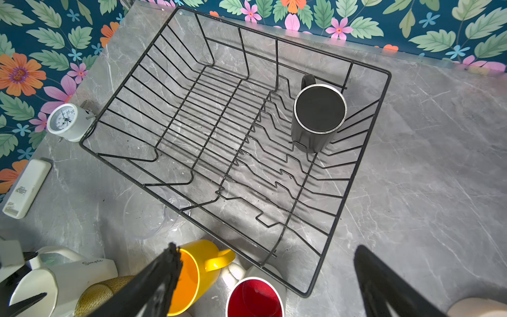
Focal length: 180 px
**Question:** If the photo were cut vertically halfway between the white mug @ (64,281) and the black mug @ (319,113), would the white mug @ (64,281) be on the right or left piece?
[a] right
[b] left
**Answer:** b

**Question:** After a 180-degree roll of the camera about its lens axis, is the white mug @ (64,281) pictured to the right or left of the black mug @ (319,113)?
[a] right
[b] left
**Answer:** a

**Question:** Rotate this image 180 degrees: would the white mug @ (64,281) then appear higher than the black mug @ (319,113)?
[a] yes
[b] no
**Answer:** a

